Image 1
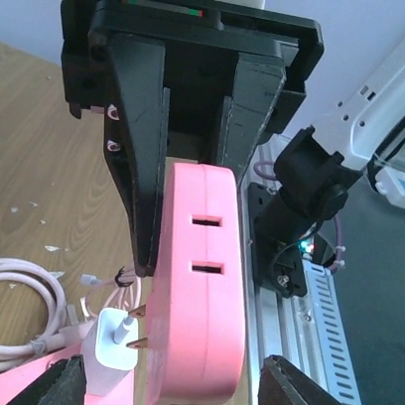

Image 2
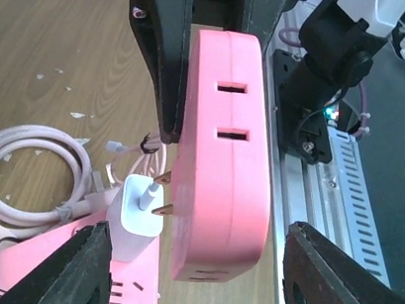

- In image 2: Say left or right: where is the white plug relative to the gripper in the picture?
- Left.
